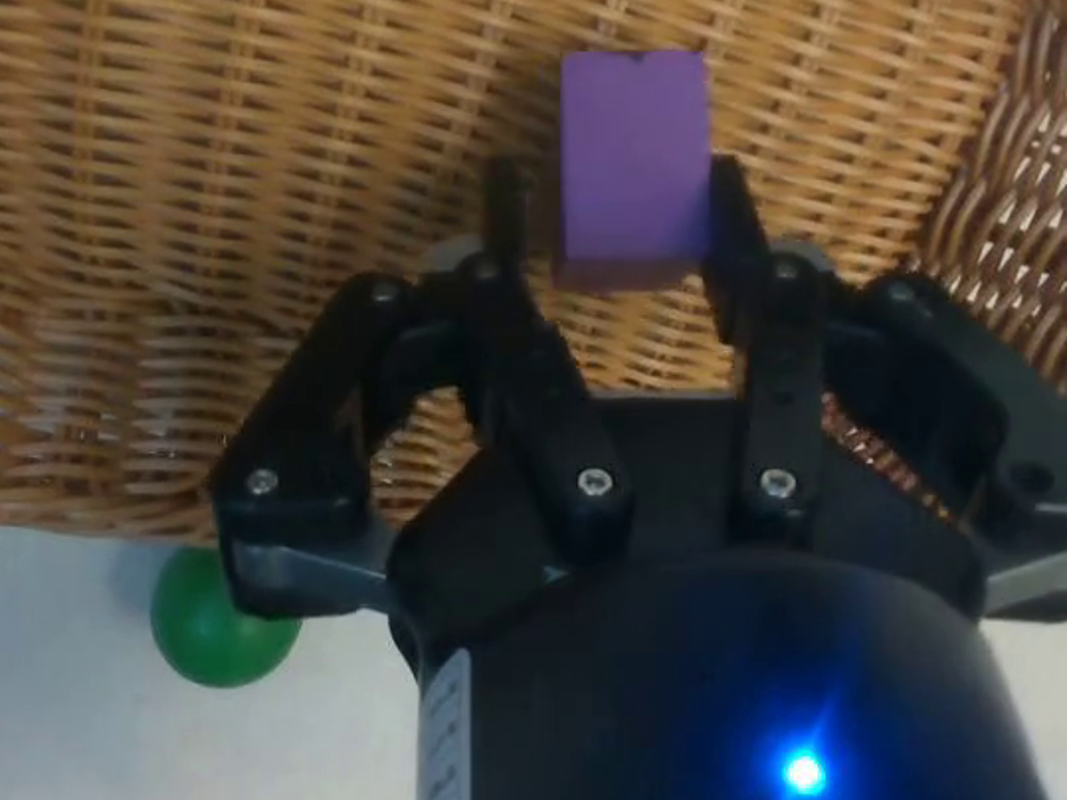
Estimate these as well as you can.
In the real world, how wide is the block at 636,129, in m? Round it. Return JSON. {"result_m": 0.03}
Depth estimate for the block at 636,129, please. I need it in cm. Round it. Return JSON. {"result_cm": 22}
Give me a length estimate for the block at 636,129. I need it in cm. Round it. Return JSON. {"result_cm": 4}
